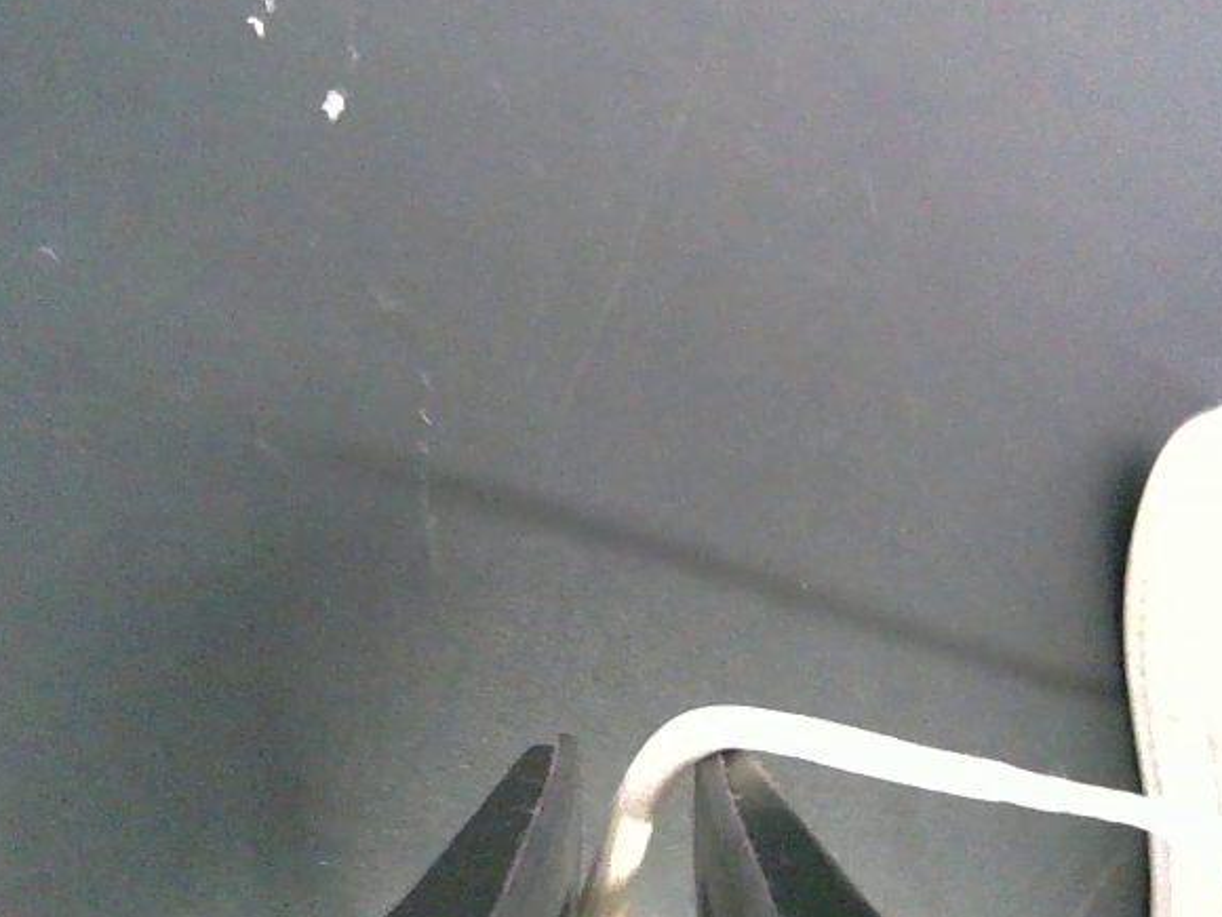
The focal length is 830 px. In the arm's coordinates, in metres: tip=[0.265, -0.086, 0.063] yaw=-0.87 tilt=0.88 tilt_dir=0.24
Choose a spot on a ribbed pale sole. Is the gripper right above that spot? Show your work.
Ribbed pale sole: pixel (1214, 557)
Spot straight below the gripper: (479, 780)
Offset right in the picture ≈ 0.221 m
Offset up in the picture ≈ 0.065 m
Picture right, in the arm's axes = (cos(yaw), sin(yaw)) = (cos(-0.87), sin(-0.87)) = (0.645, -0.764)
Picture up, in the arm's axes = (-sin(yaw), cos(yaw)) = (0.764, 0.645)
Move = offset right * picture right + offset up * picture up = 0.221 * (0.645, -0.764) + 0.065 * (0.764, 0.645) = (0.192, -0.127) m
Goal = tip + move = (0.265, -0.086) + (0.192, -0.127) = (0.457, -0.213) m
Length of the move = sqrt(0.192^2 + (-0.127)^2) = 0.230 m
Lined up (within 0.02 m)? 0.230 >= 0.02, so no
